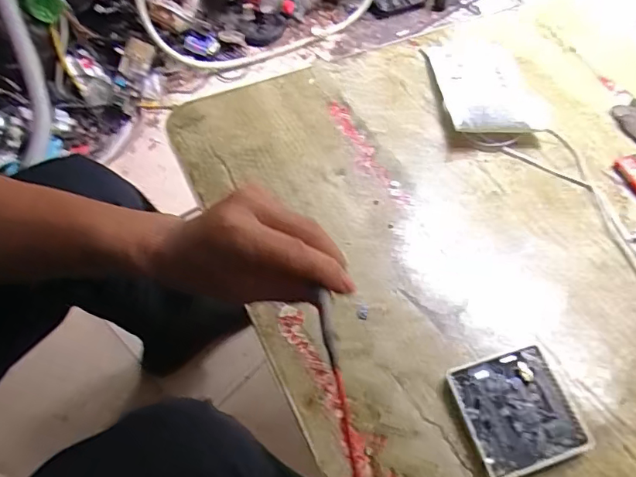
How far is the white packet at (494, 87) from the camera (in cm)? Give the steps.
Endpoints: (424, 51), (548, 127)
True span ≈ 17.4 cm
Apparent span = sqrt((548 - 424)^2 + (127 - 51)^2) = 145 px
Focal length ≈ 510 px
Depth = focal length * true span / apparent span = 510 * 17.4 / 145 = 61.2 cm
